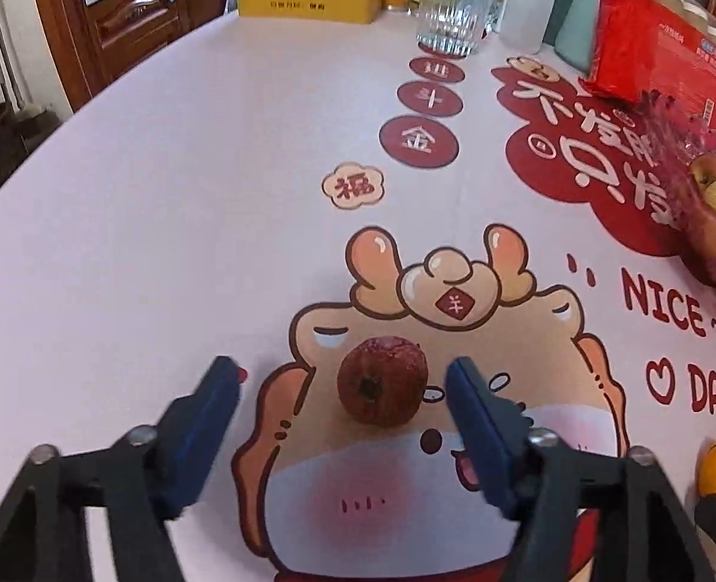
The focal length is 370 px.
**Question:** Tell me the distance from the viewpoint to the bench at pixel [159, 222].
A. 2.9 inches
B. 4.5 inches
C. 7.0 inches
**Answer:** C. 7.0 inches

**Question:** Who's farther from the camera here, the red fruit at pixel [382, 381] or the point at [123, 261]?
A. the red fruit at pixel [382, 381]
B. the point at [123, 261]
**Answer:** B. the point at [123, 261]

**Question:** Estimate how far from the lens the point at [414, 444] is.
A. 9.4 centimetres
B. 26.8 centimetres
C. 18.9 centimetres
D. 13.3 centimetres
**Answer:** D. 13.3 centimetres

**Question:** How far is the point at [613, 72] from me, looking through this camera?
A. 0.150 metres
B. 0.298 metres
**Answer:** B. 0.298 metres

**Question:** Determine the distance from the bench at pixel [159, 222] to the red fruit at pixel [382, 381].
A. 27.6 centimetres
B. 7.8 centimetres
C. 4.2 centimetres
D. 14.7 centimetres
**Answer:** D. 14.7 centimetres

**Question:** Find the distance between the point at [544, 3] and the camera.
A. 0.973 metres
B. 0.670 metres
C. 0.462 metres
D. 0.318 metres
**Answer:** D. 0.318 metres

